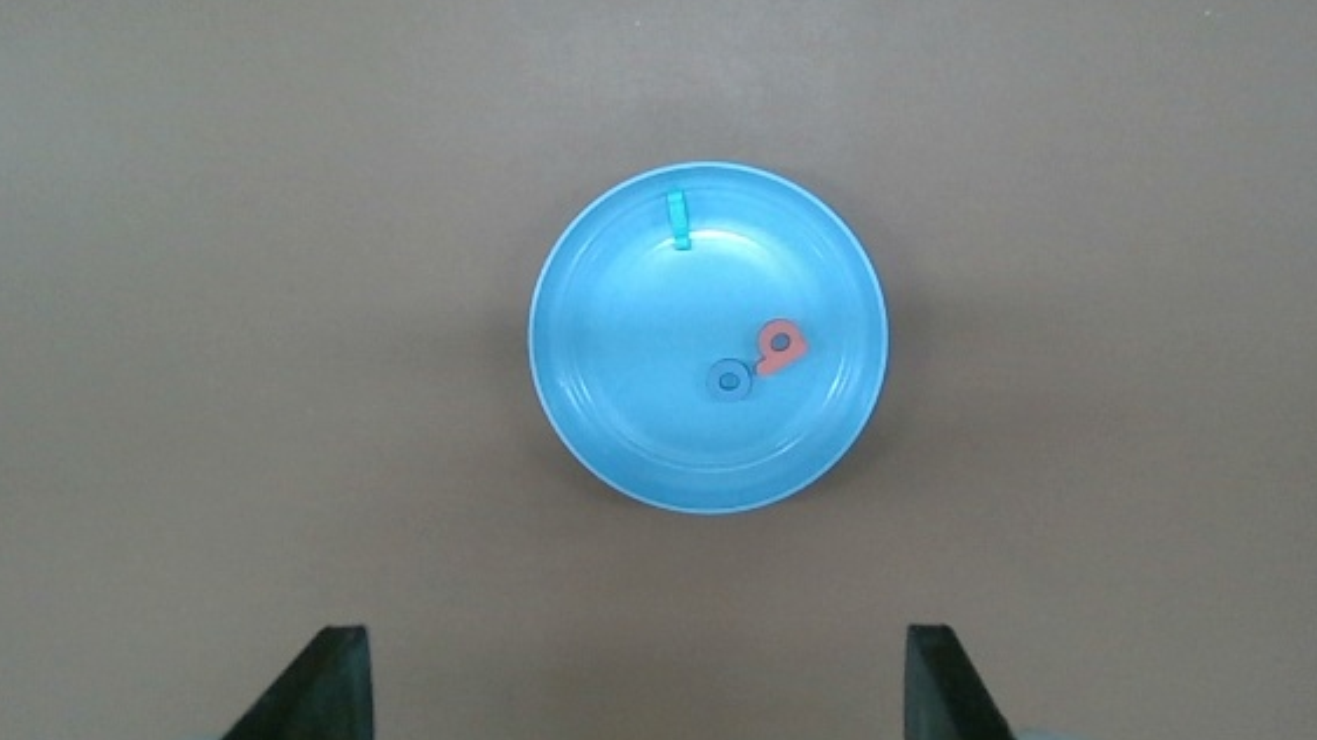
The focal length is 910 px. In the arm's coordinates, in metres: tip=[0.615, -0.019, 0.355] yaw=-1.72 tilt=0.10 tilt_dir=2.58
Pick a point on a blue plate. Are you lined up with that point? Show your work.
Blue plate: pixel (708, 326)
Spot straight below the gripper: (704, 301)
Gap right in the picture ≈ 0.002 m
Gap up in the picture ≈ -0.015 m
Picture right, in the arm's axes = (cos(yaw), sin(yaw)) = (cos(-1.72), sin(-1.72)) = (-0.149, -0.989)
Picture up, in the arm's axes = (-sin(yaw), cos(yaw)) = (0.989, -0.149)
Move = gap right · picture right + gap up · picture up = 0.002 · (-0.149, -0.989) + (-0.015) · (0.989, -0.149) = (-0.015, 0.000) m
Goal = tip + move = (0.615, -0.019) + (-0.015, 0.000) = (0.600, -0.019) m
Distance to move = √((-0.015)² + 0.000²) = 0.015 m
Lined up (within 0.02 m)? 0.015 < 0.02, so yes
